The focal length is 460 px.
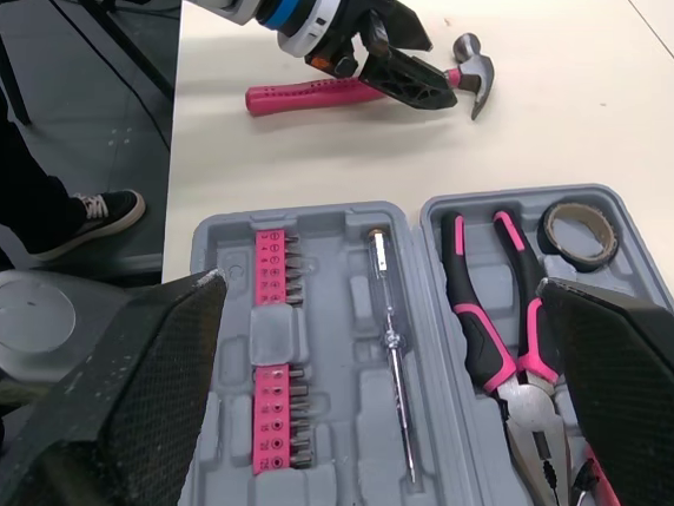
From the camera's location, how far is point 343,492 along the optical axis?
19.6 centimetres

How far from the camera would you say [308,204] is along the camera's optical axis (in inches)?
11.26

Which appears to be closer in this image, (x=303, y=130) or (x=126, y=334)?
(x=126, y=334)

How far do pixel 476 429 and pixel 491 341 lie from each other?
4.1 centimetres

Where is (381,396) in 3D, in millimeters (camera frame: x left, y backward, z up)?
(-20, -212, -66)

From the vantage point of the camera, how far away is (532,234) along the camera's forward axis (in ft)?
0.858

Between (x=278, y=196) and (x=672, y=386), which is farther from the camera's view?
(x=278, y=196)

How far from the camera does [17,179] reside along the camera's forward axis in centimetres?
90.1

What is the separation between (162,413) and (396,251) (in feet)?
0.625

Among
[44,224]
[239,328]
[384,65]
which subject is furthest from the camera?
[44,224]

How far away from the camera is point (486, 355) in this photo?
21.7 cm

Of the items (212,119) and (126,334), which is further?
(212,119)

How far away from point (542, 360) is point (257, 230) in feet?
0.535

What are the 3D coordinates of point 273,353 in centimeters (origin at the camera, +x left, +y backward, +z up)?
(3.1, -22.1, -4.8)

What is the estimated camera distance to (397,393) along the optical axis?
213 millimetres

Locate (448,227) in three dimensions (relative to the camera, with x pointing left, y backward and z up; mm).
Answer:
(-62, -256, 14)

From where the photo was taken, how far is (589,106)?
1.074 feet

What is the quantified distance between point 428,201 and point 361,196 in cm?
4.5

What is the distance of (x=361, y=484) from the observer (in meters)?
0.194

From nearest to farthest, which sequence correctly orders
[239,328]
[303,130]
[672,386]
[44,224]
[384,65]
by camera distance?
[672,386], [239,328], [384,65], [303,130], [44,224]

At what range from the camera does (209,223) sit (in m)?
0.262

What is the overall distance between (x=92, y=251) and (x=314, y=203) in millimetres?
1059

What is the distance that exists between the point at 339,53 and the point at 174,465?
27.1cm
